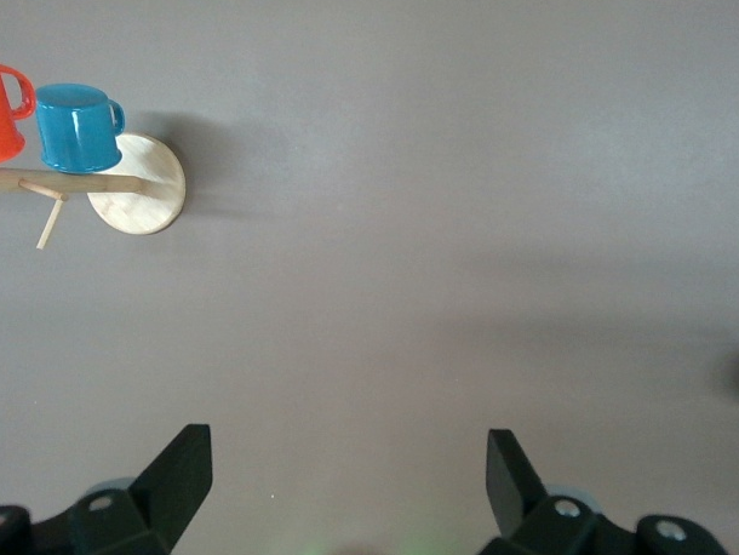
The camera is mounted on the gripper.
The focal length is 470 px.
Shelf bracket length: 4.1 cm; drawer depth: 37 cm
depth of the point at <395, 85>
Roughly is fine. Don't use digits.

Five hundred eighty-one millimetres

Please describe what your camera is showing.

A wooden stand with a round base and pegs is at the upper left with a blue mug and part of a red one, on a grey surface, with two black gripper fingers at the bottom.

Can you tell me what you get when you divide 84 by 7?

84 divided by 7 is 12.

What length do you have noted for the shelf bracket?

The shelf bracket is 4.1 cm long.

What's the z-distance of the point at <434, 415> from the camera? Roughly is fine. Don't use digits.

Six hundred fifty-seven millimetres

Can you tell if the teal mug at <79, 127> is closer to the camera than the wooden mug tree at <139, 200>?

Yes

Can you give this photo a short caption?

Two colourful mugs by a wooden stand on a plain grey surface.

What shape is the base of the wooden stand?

Round, like a disc

